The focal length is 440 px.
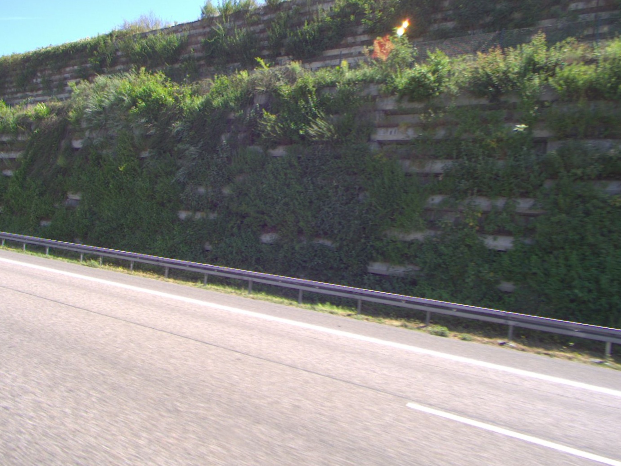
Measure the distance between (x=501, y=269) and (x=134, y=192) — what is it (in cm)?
1721

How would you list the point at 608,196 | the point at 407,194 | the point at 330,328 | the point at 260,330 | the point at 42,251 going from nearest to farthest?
1. the point at 260,330
2. the point at 330,328
3. the point at 608,196
4. the point at 407,194
5. the point at 42,251

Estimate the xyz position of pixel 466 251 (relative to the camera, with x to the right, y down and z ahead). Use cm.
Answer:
(499, 57, 1485)

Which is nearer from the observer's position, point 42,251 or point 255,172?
point 255,172

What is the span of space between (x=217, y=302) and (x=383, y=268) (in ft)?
22.2

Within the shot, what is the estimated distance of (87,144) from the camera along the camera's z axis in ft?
82.8

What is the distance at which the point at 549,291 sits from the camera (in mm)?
13407

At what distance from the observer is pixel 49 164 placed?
26.4 meters

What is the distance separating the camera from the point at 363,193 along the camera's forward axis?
1732 centimetres

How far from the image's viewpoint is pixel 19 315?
21.9ft

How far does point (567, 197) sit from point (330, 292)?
25.0ft

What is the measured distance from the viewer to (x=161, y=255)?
20073 mm

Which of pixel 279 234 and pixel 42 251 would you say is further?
pixel 42 251

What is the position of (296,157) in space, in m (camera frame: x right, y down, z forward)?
(-0.60, -3.02, 18.80)

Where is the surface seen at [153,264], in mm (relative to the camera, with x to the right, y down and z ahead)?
(-6172, 1170, 16906)

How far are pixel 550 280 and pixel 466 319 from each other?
258 centimetres

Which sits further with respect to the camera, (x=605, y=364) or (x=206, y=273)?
(x=206, y=273)

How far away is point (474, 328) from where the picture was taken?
1364 centimetres

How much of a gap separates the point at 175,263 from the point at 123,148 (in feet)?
33.3

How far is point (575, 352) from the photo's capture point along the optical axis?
11.8 m

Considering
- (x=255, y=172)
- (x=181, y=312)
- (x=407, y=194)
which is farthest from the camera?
(x=255, y=172)

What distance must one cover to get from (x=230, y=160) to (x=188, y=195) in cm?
255

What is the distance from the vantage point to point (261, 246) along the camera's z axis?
18.3 metres
